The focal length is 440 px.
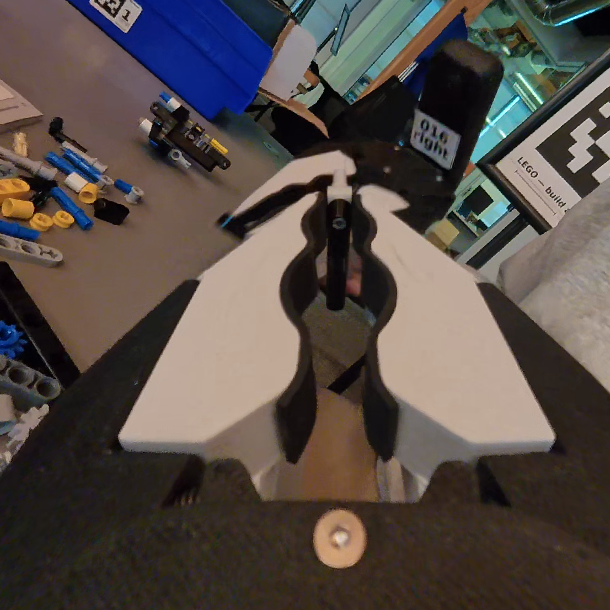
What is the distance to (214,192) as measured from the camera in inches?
13.61

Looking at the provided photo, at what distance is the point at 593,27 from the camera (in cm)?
315.1

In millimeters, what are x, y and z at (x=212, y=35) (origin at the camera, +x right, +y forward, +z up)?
(-91, 414, 272)

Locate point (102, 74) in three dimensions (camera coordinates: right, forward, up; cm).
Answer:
(-16.1, 34.9, 18.9)

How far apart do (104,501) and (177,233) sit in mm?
221

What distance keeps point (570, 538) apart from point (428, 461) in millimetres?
23

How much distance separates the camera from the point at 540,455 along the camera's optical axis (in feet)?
0.210

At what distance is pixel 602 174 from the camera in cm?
67.5

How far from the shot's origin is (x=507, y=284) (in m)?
0.403

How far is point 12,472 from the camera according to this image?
0.226ft

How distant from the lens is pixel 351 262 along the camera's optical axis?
0.959 feet

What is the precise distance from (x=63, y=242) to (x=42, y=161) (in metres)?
0.058

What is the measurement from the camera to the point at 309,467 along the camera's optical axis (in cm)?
21.7

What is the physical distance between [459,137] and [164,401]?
0.855ft
